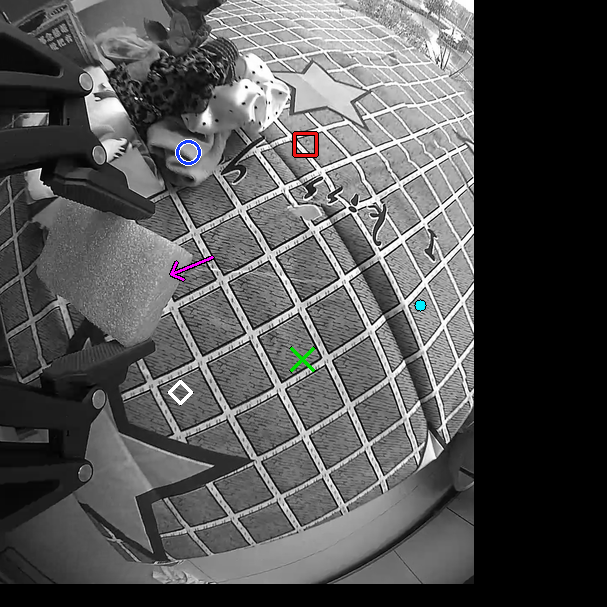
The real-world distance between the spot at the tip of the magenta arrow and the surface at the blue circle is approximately 0.106 m.
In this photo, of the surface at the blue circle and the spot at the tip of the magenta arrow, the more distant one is the surface at the blue circle.
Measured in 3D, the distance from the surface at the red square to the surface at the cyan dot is 0.172 m.
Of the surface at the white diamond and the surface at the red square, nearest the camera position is the surface at the white diamond.
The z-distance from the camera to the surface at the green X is 0.177 m.
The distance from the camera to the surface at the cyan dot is 0.179 m.
